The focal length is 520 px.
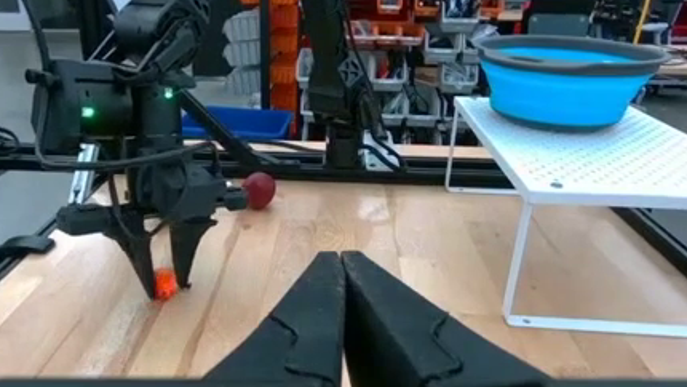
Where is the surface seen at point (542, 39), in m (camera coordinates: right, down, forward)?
(0.252, -0.198, 0.686)

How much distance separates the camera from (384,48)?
2.398 m

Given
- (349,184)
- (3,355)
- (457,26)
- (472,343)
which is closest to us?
(472,343)

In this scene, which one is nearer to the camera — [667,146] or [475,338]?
[475,338]

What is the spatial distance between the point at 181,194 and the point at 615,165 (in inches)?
15.41

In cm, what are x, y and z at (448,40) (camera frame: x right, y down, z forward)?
(45.5, -67.7, 233.5)

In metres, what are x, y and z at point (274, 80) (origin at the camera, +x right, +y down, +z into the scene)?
(-0.388, -0.618, 2.798)

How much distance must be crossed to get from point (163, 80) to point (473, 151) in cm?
57.0

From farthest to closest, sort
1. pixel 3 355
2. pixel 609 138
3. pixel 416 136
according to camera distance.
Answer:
pixel 416 136
pixel 609 138
pixel 3 355

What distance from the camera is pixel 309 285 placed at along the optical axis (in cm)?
8.7

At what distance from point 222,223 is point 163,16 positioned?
11.37 inches

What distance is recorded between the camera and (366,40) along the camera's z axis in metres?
2.328

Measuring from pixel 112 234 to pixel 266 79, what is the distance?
2.430 metres

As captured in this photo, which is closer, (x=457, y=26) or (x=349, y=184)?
(x=349, y=184)

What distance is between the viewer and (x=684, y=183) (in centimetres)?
46.2

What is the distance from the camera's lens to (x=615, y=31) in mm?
2862

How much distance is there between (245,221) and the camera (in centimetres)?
65.0

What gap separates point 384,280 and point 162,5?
0.429m

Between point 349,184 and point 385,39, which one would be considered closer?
point 349,184

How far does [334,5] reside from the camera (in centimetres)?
64.9

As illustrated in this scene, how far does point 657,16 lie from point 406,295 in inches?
169.54

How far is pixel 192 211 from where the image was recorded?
1.462ft

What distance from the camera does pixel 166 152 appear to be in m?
0.441
